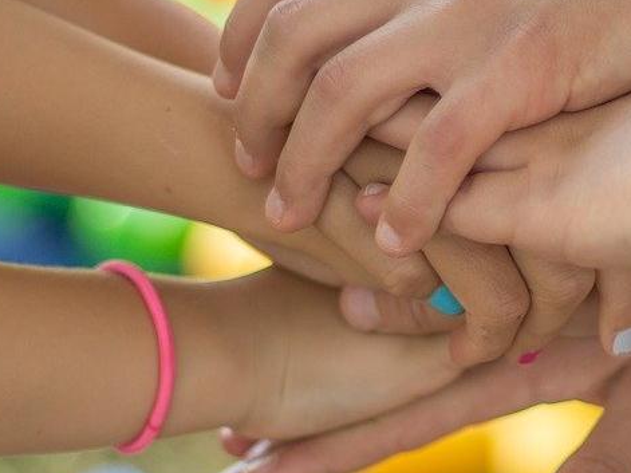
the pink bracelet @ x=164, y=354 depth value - 0.809 metres
